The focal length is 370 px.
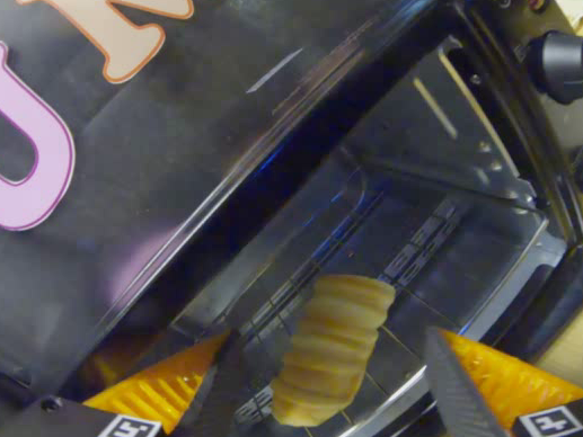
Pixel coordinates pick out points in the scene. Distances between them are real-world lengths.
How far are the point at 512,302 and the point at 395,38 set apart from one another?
161 mm

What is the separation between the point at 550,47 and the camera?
0.340ft

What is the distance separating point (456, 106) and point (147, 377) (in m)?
0.176

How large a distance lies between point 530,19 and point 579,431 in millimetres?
159

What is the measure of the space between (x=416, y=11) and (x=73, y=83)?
0.547 m

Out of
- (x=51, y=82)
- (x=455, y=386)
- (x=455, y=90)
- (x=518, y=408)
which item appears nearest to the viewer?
(x=518, y=408)

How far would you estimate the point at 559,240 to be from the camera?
165 mm

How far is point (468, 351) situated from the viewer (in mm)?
112

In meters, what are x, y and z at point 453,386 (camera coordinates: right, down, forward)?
(0.050, 0.064, 0.099)

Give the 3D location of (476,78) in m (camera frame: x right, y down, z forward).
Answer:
(0.071, -0.062, 0.120)

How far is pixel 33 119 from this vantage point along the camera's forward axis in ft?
1.483

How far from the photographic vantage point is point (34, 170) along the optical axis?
477 millimetres

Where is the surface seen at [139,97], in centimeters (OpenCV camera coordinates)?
(-23.9, -20.6, 50.5)

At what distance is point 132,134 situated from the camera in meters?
0.523

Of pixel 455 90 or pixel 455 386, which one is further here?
pixel 455 90

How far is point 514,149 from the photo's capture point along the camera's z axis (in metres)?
0.141

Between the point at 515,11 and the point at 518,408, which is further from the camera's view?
the point at 515,11

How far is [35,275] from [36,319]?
107 millimetres

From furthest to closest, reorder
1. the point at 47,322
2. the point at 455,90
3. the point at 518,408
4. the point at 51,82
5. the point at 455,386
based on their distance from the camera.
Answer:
the point at 47,322, the point at 51,82, the point at 455,90, the point at 455,386, the point at 518,408

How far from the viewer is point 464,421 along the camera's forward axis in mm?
85

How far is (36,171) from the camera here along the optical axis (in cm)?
47.9

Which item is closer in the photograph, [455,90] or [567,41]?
[567,41]

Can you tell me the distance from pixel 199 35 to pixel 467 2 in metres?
0.511
